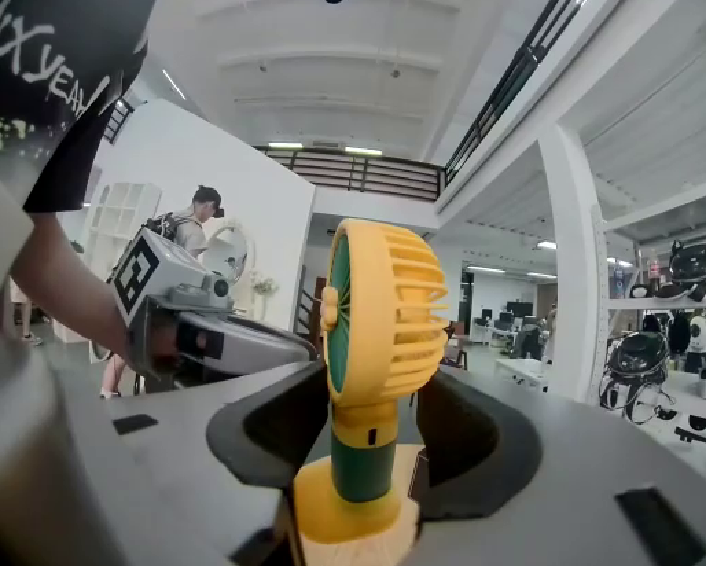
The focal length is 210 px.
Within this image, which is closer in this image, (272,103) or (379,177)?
(379,177)

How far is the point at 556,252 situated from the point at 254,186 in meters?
2.508

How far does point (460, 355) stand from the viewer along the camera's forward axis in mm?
1860

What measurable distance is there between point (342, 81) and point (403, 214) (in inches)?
145.67

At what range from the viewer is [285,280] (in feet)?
5.776

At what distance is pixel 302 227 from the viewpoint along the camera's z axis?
180.5 cm

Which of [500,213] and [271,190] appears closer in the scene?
[271,190]

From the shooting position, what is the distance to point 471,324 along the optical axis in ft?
15.178

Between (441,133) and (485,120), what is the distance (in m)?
2.220

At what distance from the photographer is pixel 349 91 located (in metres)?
3.830

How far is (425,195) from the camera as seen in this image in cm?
336.6

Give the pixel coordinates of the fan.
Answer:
(378, 319)

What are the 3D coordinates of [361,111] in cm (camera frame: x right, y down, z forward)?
(14.5, -448.8, 444.1)

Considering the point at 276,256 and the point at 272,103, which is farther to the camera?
the point at 272,103

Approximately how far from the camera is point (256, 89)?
12.903ft

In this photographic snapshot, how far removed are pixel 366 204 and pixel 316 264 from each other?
5.515 ft

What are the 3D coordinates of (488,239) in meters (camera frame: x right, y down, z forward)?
(2.794, -0.872, 3.702)

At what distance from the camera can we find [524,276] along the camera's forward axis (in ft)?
14.589
